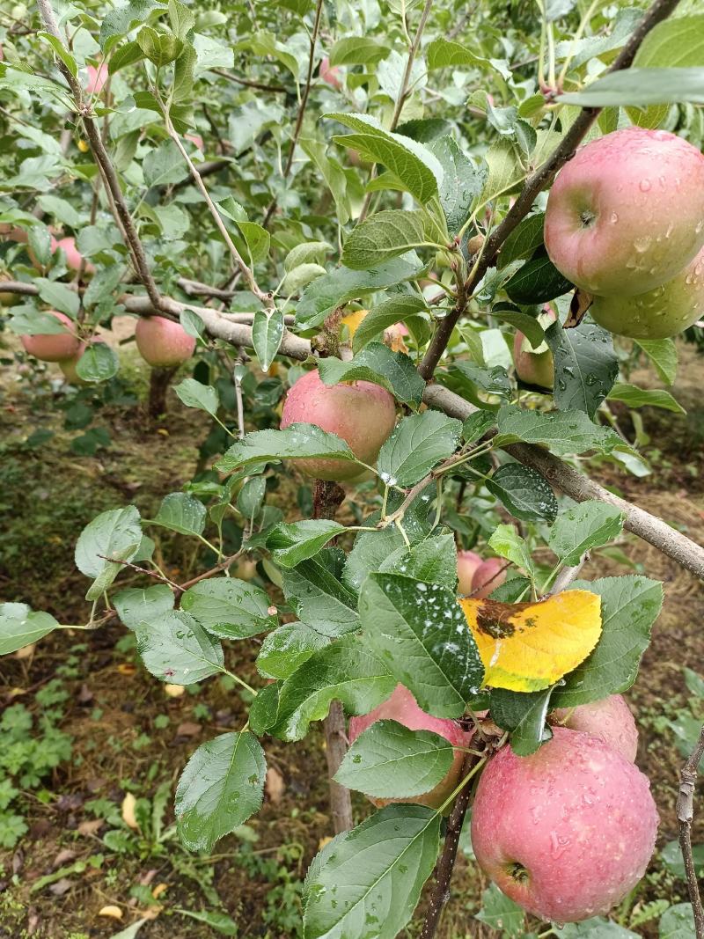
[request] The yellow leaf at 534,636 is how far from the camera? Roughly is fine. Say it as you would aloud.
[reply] Three hundred seventy-six millimetres.
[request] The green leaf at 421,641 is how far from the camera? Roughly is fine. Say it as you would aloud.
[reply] Three hundred fifty-three millimetres.
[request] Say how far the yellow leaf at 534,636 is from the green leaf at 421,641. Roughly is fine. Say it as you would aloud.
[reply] Fifty-six millimetres.
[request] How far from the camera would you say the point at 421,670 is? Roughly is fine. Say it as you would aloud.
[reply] Three hundred fifty-four millimetres.
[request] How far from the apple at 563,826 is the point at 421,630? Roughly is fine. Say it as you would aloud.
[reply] One hundred seventeen millimetres.
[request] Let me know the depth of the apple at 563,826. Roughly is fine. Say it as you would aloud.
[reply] Three hundred eighty-one millimetres.
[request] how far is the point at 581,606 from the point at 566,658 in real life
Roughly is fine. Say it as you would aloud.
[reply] Twenty-eight millimetres.
